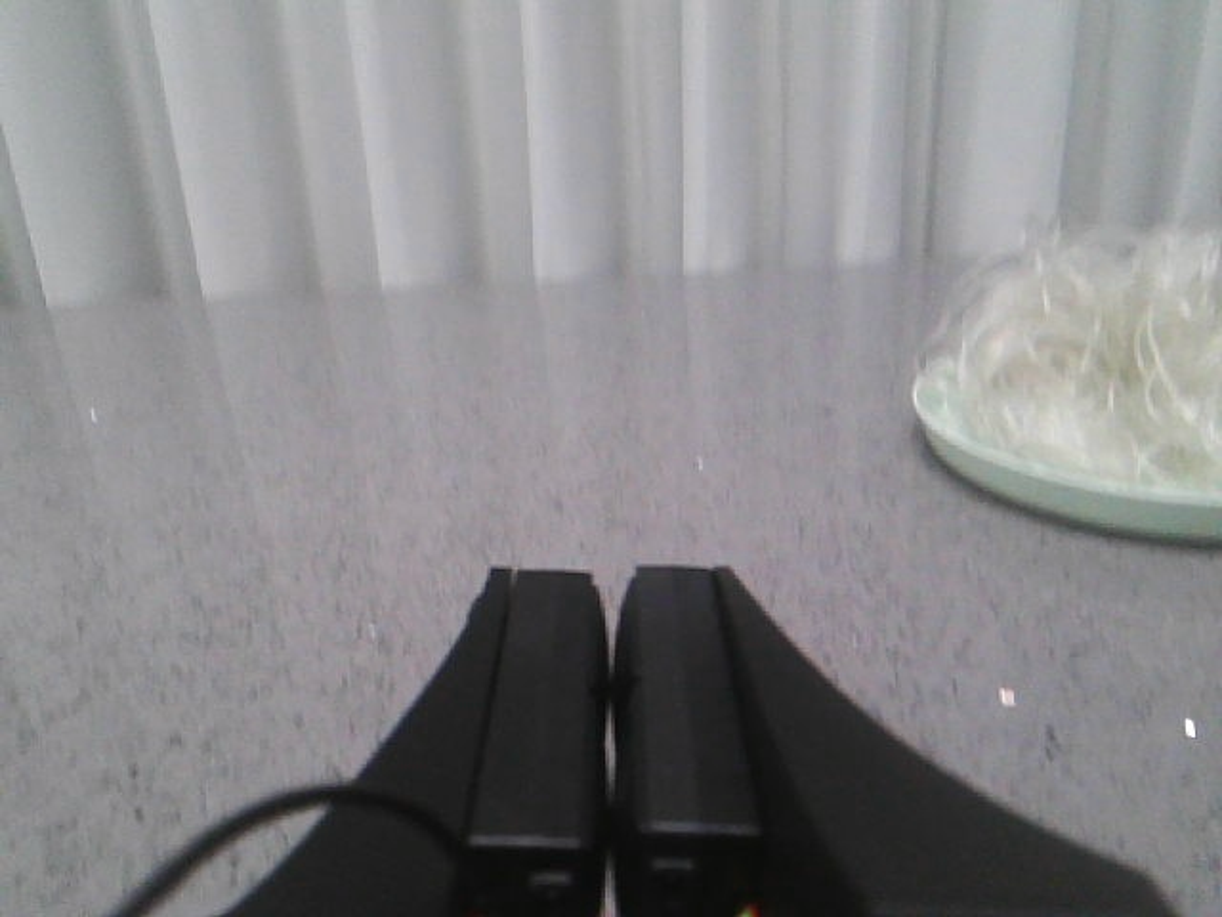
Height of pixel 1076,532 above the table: 0.0 cm
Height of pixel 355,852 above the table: 11.9 cm
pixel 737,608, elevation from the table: 11.2 cm
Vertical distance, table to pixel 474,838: 11.5 cm
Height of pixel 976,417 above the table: 1.6 cm
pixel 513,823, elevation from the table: 11.5 cm
